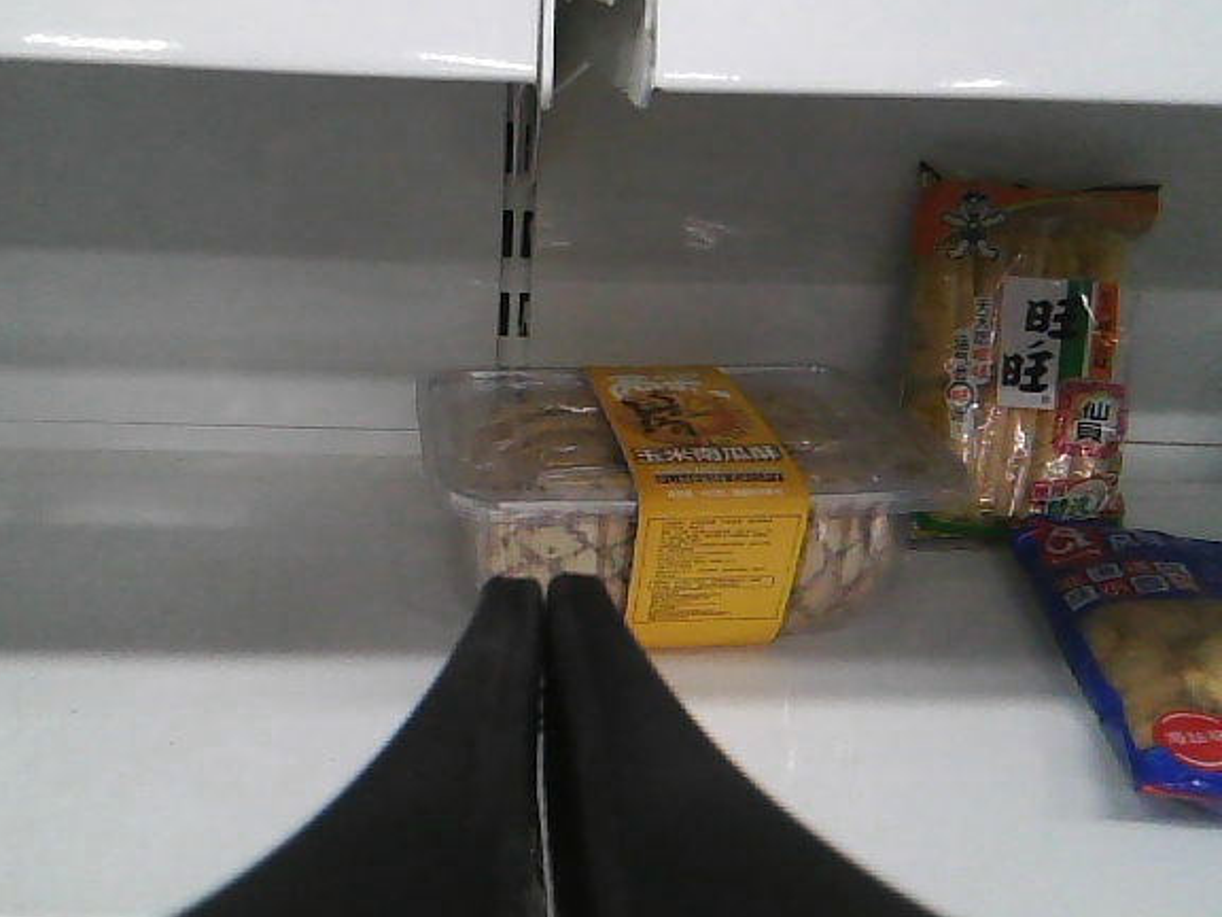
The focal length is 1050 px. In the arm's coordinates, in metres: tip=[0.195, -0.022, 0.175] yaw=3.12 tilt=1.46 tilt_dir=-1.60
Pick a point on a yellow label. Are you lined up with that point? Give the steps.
Yellow label: pixel (720, 482)
Where the gripper would land if lowered vertically: below the image
Gap right in the image ≈ 0.088 m
Gap up in the image ≈ 0.287 m
Image right, in the arm's axes = (cos(yaw), sin(yaw)) = (cos(3.12), sin(3.12)) = (-1.000, 0.022)
Image up, in the arm's axes = (-sin(yaw), cos(yaw)) = (-0.022, -1.000)
Move = gap right × image right + gap up × image up = 0.088 × (-1.000, 0.022) + 0.287 × (-0.022, -1.000) = (-0.094, -0.285) m
New position = tip + move = (0.195, -0.022) + (-0.094, -0.285) = (0.101, -0.307) m
Distance to move = √((-0.094)² + (-0.285)²) = 0.300 m
Lined up (within 0.02 m)? 0.300 ≥ 0.02, so no
